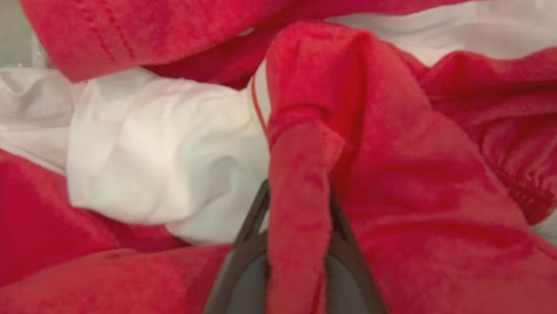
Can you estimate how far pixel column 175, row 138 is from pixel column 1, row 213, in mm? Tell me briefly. Measured in 3D, the distance from pixel column 1, row 213 to pixel column 175, row 138 is 56 millimetres.
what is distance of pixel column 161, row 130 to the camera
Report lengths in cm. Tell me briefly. The distance between the lens and pixel column 161, row 130 is 11.3 centimetres.
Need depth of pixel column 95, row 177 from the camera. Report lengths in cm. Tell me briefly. Along the camera's viewing axis, pixel column 95, row 177 is 11.0 centimetres out.
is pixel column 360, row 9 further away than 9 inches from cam No.
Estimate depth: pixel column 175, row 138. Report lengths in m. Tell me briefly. The depth of pixel column 175, row 138 is 0.111 metres.
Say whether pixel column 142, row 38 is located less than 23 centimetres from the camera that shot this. Yes.
